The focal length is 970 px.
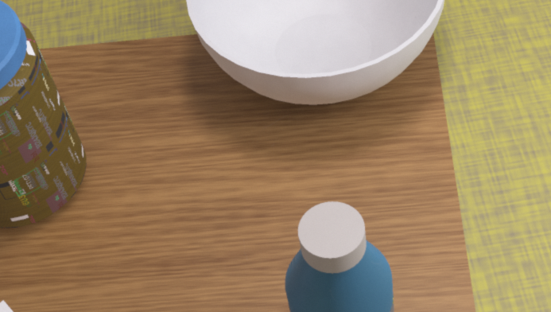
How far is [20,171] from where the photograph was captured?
1.954 feet

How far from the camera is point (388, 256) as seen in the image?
23.38 inches

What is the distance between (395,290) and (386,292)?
12.4 cm

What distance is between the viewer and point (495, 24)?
2.299 feet

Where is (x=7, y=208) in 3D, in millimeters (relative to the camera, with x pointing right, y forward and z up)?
(-170, 617, -33)

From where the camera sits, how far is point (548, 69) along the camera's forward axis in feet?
2.19

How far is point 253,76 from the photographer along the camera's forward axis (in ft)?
2.01

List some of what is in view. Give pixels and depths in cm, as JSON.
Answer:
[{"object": "bowl", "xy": [315, 30], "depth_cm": 71.2}, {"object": "bottle", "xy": [339, 287], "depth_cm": 44.1}]

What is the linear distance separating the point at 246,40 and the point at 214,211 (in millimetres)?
140

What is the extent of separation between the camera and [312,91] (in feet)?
2.00

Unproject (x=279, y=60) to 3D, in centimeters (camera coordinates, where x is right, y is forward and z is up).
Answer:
(0.3, 69.8, 6.8)

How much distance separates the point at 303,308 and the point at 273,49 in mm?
291

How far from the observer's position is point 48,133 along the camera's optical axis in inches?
23.52

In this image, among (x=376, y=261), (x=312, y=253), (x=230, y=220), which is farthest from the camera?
(x=230, y=220)

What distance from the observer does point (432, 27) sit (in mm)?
623

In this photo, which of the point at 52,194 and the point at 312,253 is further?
the point at 52,194

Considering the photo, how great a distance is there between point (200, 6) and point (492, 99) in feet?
0.69

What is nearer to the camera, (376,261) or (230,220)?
(376,261)
